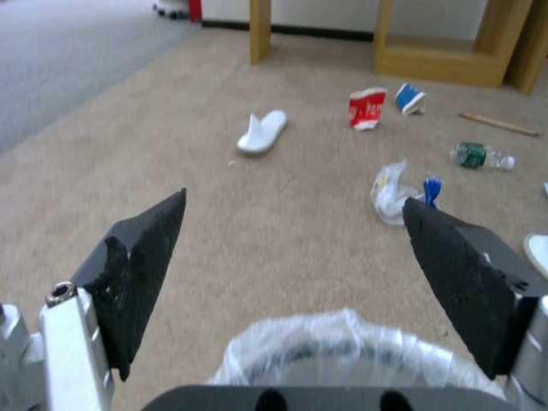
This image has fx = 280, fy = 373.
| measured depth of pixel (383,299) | 53.9 cm |
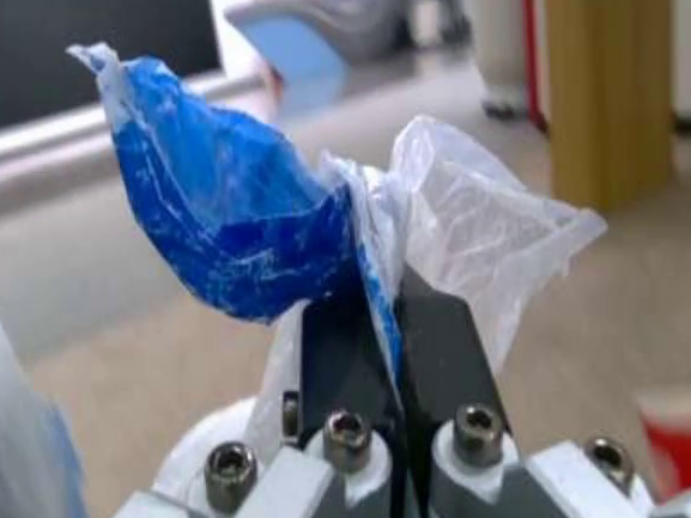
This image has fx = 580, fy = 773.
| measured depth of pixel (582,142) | 117.5 cm |
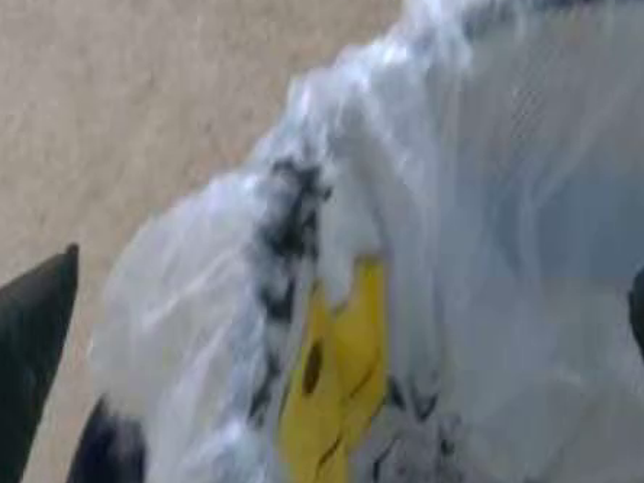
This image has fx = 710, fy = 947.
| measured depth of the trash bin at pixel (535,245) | 27.7 cm |
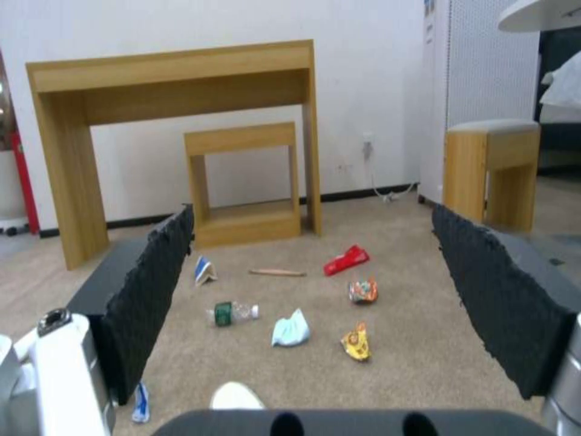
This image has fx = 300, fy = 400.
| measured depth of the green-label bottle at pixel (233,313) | 99.2 cm |
